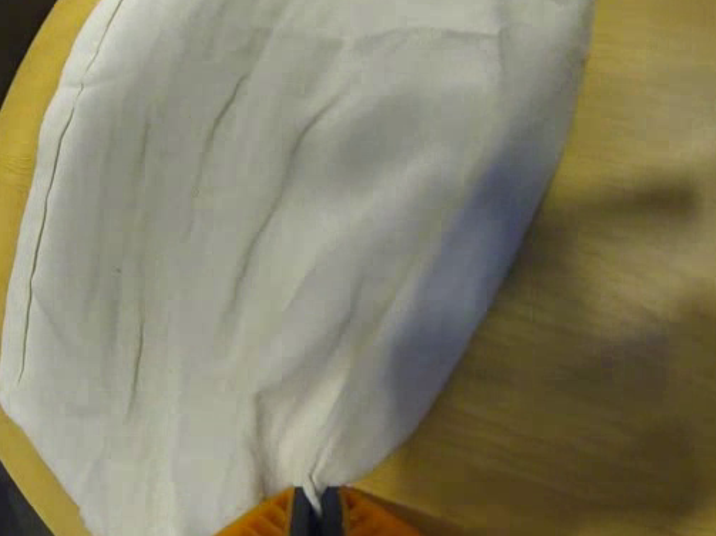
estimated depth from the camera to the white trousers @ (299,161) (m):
0.157
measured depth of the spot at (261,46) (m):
0.179
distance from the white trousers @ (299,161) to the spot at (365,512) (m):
0.133
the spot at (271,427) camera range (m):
0.151
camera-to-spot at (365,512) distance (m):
0.114
